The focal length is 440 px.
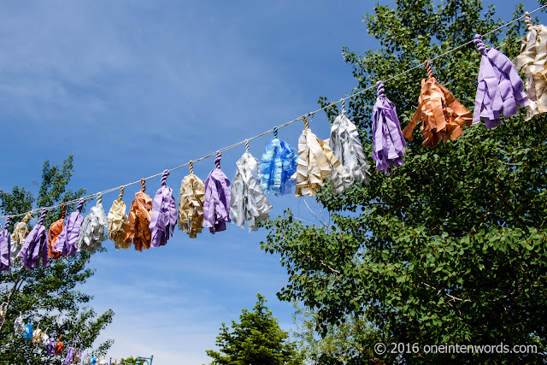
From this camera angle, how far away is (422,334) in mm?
7848

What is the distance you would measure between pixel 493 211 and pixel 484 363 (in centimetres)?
247

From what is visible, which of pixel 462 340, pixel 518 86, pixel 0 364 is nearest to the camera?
pixel 518 86

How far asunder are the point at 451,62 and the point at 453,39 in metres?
2.22

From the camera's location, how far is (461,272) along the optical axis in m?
6.74

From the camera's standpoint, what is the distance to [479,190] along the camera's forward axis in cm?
729

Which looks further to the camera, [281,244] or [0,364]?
[0,364]

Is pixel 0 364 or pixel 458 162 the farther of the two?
pixel 0 364

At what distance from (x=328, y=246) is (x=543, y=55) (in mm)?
5617

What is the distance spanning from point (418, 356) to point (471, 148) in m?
3.76

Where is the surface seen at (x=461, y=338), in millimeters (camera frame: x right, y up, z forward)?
(2721, -2258, 6289)

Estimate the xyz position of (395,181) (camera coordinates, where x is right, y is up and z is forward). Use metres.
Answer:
(2.40, 0.02, 8.60)

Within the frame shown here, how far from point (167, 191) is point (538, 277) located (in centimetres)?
550

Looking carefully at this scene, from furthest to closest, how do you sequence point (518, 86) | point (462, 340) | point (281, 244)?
point (281, 244) > point (462, 340) > point (518, 86)

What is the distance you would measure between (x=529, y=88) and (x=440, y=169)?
5057 mm

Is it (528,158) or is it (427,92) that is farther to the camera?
(528,158)

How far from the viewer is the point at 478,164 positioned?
7293 mm

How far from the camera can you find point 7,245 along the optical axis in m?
7.25

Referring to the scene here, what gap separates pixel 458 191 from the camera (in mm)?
7738

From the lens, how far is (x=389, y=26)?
10414 mm

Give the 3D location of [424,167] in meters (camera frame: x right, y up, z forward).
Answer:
(2.92, 0.28, 8.44)

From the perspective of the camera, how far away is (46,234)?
6812mm

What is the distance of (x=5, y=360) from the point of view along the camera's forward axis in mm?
17047
